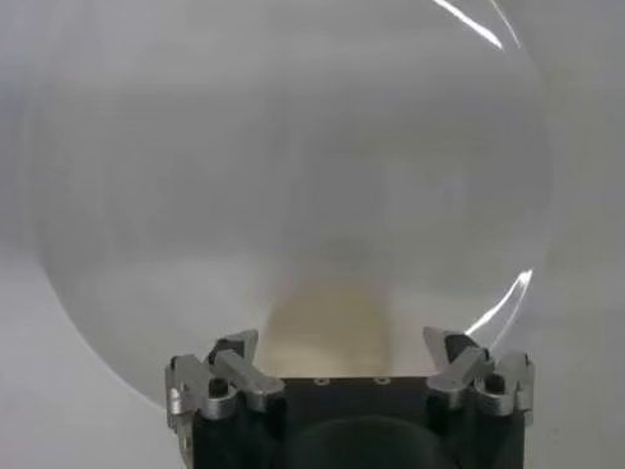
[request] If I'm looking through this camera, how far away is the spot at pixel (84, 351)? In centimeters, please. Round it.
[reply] 25 centimeters
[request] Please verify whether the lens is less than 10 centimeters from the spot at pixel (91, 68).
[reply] no
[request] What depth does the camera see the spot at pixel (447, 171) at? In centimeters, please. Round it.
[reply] 27 centimeters
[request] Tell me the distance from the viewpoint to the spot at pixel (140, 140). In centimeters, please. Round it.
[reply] 25 centimeters
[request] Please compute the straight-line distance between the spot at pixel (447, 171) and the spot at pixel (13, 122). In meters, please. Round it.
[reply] 0.26 meters
